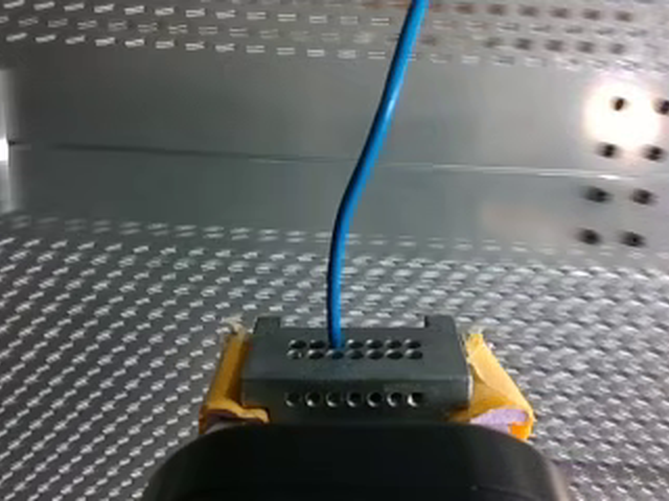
- Guess how far the point at (404, 128) is from the lens.
- 42.7 cm
- Depth reading at the point at (281, 88)?
- 42.5 cm
- For this image, determine the depth of the point at (414, 57).
- 41.5 cm
